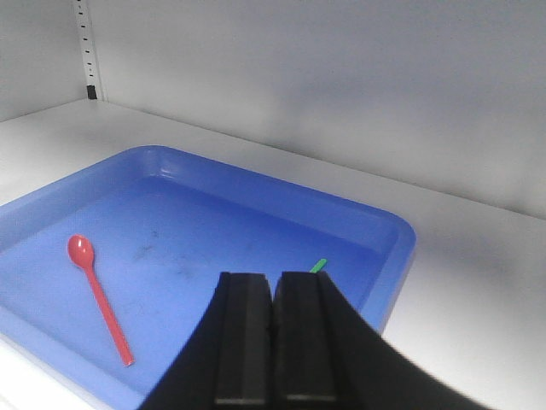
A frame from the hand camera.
[request] Quick one: depth of point <366, 323>, in inches? Leave out the unit.
[reply] 3.7
[request] What depth would a depth sensor at the camera report for point <46, 34>, in inches? Leave out the unit.
[reply] 25.7
[request] So which is further, point <483, 303> or point <512, 254>?
[reply] point <512, 254>
[request] Which is at a greater distance from the camera, point <299, 244> or point <226, 29>?
[reply] point <226, 29>
[request] Calculate the distance from point <366, 323> to point <512, 254>. Measure in inches. Leave out the unit.
[reply] 14.3
